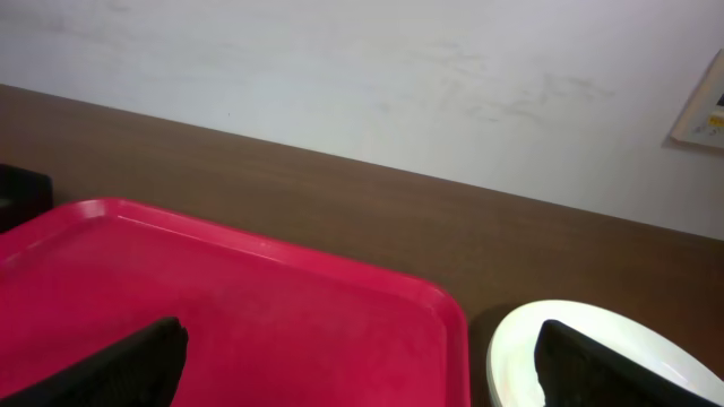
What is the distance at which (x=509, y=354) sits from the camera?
0.29 meters

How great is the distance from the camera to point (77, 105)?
65.6 cm

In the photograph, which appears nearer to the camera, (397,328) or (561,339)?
(561,339)

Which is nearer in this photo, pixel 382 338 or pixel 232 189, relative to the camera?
pixel 382 338

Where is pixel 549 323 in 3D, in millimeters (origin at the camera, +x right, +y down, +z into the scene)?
(47, 30, 89)

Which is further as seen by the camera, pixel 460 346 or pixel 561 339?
pixel 460 346

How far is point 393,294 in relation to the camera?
352 mm

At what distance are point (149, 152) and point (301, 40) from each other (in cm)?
28.3

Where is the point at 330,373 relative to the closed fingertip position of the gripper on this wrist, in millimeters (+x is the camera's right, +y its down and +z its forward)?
(-20, 91, 174)

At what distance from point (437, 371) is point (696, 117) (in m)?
0.52

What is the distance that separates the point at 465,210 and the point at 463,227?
52 millimetres

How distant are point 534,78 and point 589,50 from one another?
0.247 ft

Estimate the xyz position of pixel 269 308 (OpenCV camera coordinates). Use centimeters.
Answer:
(-7.6, 9.1, 31.5)

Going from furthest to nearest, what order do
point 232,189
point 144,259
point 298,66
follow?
point 298,66
point 232,189
point 144,259

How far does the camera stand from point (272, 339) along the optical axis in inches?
11.29

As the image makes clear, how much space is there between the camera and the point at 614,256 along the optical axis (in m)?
0.49

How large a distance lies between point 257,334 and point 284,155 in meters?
0.37

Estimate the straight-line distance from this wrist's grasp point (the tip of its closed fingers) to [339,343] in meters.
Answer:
0.21

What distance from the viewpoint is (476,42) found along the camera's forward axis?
0.52 meters

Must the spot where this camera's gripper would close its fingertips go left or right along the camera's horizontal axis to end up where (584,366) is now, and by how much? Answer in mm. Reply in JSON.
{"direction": "right", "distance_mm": 47}

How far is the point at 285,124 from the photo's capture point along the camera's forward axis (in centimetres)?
63.0

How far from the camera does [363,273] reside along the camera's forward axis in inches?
14.05

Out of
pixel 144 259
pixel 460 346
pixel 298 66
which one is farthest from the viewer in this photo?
pixel 298 66

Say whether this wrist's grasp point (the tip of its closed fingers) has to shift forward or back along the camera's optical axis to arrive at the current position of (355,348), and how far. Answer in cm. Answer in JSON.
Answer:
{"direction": "forward", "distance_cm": 19.6}

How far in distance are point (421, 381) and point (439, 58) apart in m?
0.44

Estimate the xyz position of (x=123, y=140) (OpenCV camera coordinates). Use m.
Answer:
(-0.362, -0.095, 0.561)

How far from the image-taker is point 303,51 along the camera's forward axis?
1.868 feet
